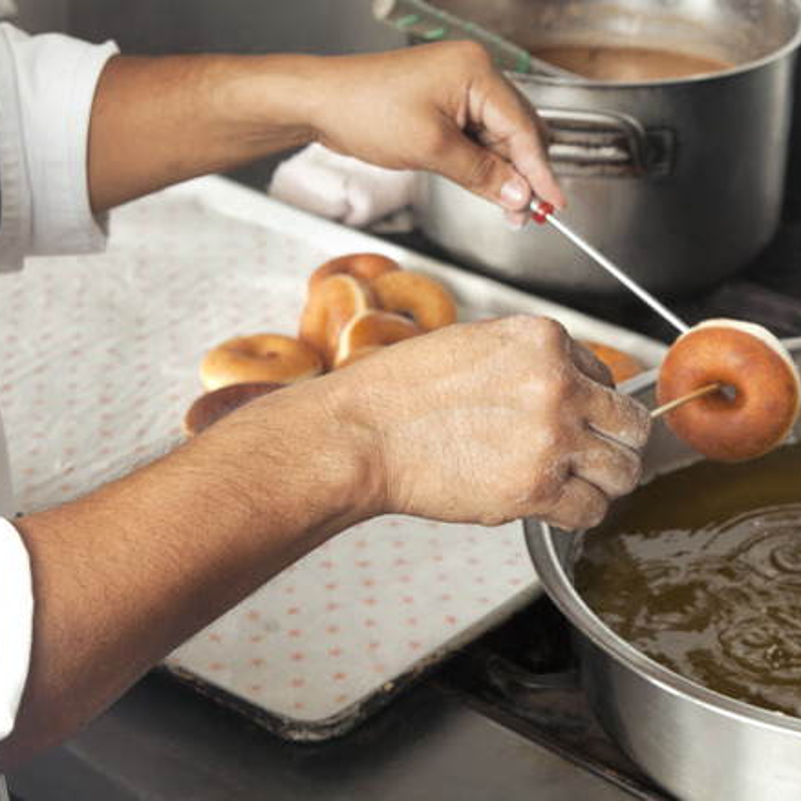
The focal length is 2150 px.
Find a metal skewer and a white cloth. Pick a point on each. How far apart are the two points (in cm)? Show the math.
Metal skewer: at (633, 286), depth ≈ 126.7 cm
White cloth: at (341, 187), depth ≈ 169.4 cm
Difference in the image plane ≈ 25.1 cm
Depth difference = 169.4 − 126.7 = 42.7 cm
Straight-line distance = √(difference in the image plane² + depth difference²) = √(25.1² + 42.7²) = 49.5 cm
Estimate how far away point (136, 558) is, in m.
0.982
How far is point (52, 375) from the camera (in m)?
1.545
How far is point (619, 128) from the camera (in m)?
1.471
